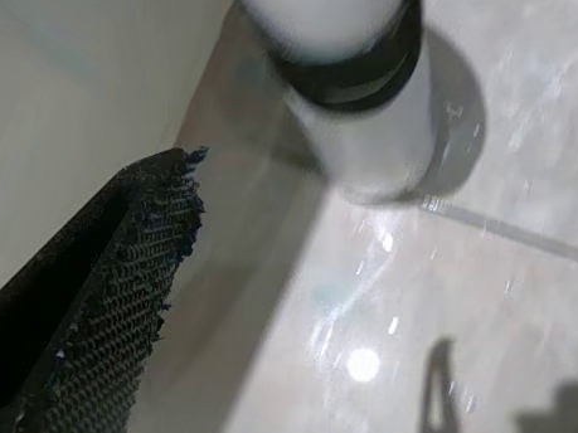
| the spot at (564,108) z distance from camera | 37.4 cm. |
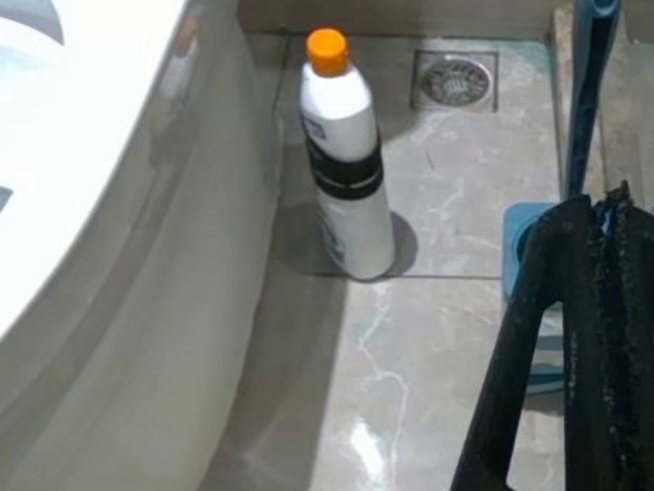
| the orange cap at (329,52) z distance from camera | 72.3 cm. |
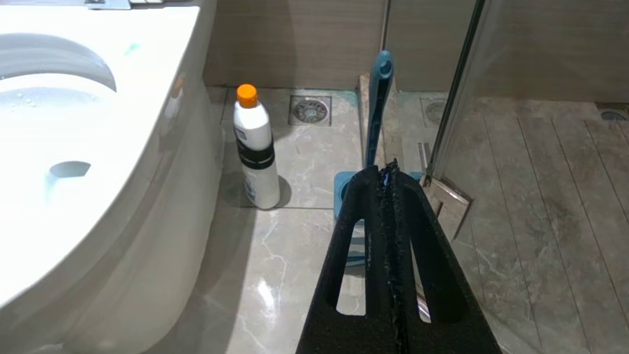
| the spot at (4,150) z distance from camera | 63.0 cm. |
